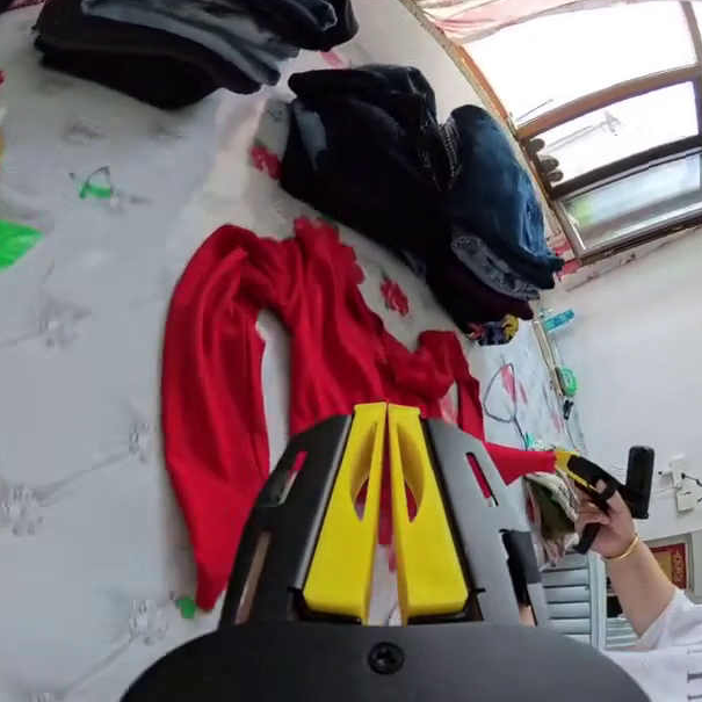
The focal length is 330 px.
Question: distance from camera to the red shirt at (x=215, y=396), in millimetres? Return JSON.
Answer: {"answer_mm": 306}

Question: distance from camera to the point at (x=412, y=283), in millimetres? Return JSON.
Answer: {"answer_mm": 737}

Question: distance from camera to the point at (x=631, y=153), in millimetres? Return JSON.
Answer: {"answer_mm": 1680}

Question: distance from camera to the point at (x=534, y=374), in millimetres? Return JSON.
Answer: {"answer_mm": 1449}

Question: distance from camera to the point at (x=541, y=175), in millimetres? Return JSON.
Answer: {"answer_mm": 2010}

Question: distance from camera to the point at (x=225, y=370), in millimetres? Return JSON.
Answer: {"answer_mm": 327}

